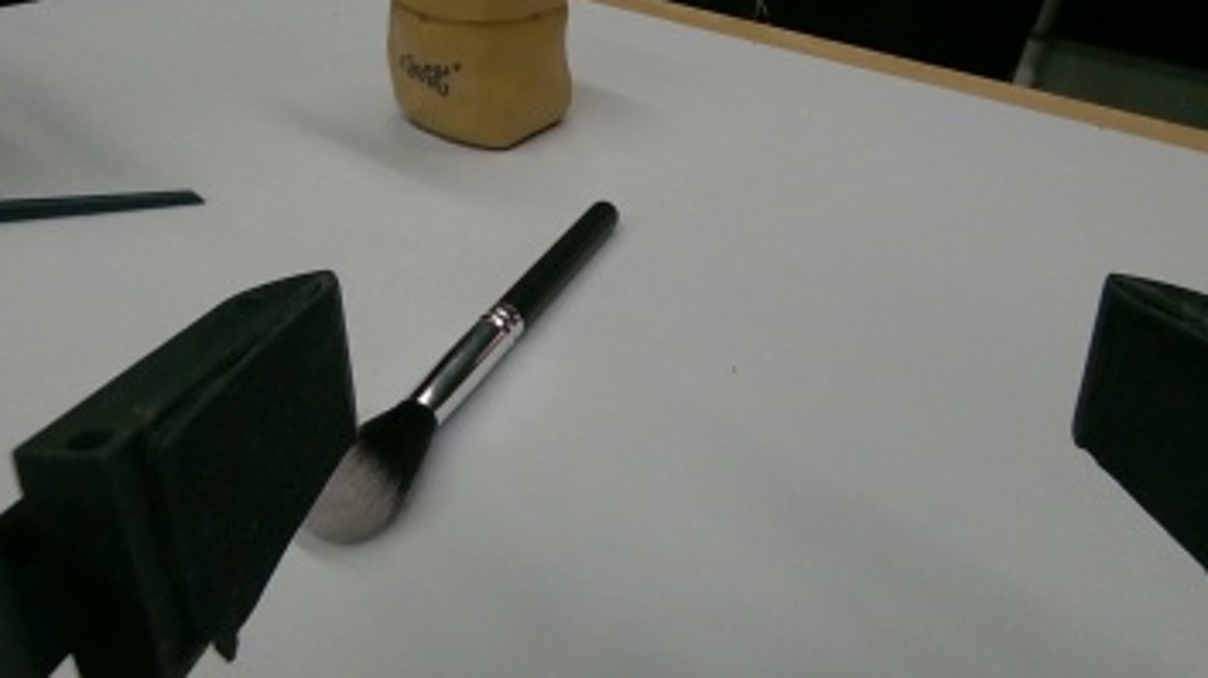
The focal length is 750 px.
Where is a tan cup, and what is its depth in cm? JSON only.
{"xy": [477, 5], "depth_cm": 29.6}
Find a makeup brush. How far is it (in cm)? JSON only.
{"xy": [361, 498], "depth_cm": 16.6}
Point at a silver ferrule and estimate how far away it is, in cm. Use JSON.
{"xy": [494, 333], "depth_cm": 21.7}
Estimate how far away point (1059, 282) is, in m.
0.27
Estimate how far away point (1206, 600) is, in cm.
16.7
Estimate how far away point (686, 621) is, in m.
0.16
